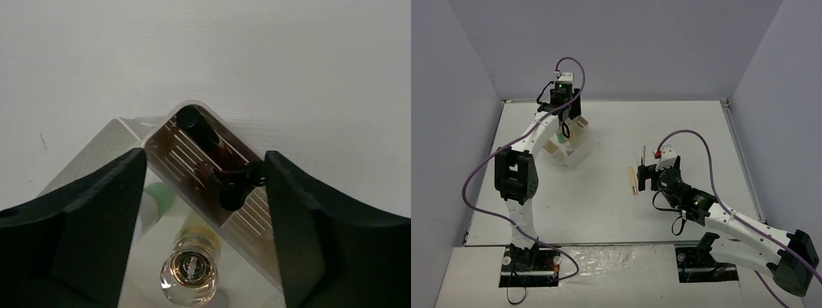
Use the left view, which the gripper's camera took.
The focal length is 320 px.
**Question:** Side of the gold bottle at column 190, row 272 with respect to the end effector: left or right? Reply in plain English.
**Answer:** That's left.

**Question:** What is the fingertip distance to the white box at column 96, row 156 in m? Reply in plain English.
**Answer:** Distance is 0.115 m.

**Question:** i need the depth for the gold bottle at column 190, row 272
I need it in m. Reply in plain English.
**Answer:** Looks like 0.200 m.

